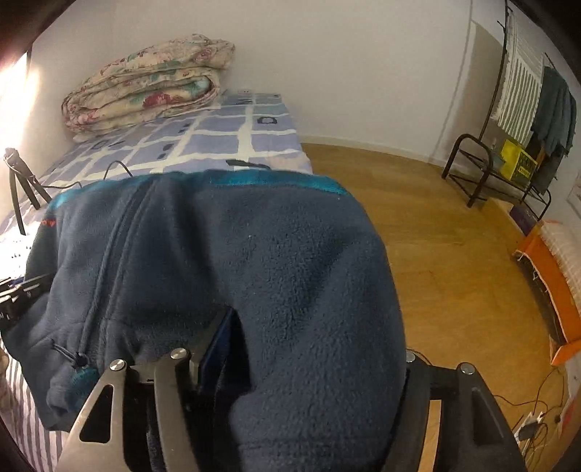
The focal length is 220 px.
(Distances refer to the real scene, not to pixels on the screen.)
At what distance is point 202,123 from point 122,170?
0.970 feet

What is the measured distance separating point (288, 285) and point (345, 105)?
1.441 m

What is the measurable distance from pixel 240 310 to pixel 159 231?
7.0 cm

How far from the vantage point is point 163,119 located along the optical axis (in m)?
0.604

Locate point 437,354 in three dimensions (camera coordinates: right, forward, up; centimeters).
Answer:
(40.6, 47.8, -28.8)

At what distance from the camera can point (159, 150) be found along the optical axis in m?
0.414

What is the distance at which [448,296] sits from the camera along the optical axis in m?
0.611

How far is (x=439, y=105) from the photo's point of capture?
1.087m

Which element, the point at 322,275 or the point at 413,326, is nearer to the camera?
the point at 322,275

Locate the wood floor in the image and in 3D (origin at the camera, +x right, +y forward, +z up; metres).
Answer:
(436, 236), at (0.626, 0.821, 0.063)

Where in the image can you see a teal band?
(254, 180)

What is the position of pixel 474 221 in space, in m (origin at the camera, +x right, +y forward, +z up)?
(1.056, 0.960, 0.170)

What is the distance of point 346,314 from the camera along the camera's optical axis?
80 millimetres

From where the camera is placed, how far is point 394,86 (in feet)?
3.381

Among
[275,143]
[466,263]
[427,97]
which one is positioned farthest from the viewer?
[427,97]

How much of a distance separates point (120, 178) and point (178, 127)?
0.294 metres

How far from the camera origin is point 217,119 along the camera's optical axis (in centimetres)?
57.4

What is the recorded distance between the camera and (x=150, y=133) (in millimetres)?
506

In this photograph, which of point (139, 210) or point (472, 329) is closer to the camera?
point (139, 210)
